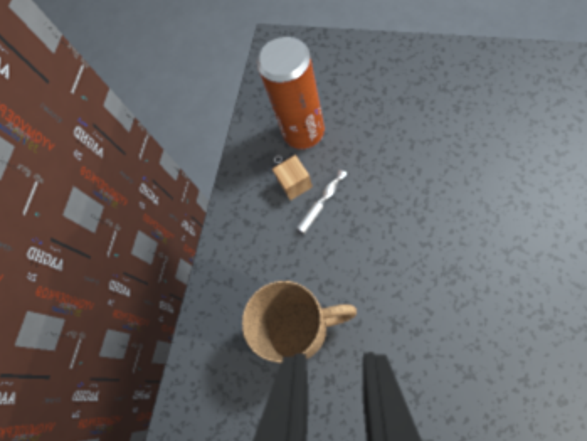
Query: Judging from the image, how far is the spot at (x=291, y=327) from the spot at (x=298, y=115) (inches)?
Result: 9.0
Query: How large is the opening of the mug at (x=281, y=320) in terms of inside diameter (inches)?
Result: 2.8
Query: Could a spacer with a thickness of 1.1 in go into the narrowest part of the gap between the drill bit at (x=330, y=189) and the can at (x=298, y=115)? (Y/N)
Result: Y
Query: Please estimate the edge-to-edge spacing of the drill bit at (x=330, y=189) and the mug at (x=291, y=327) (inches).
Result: 3.1
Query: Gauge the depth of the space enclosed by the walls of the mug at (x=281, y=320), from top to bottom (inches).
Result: 3.0
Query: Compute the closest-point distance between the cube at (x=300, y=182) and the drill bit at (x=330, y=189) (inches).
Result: 0.6
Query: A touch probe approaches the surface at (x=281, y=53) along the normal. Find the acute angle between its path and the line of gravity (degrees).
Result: 0
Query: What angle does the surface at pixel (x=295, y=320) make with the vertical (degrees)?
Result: 90
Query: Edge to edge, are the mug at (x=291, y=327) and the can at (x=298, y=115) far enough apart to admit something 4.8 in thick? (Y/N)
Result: Y
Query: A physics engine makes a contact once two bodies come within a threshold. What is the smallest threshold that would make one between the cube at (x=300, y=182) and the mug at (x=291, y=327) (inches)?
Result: 4.8
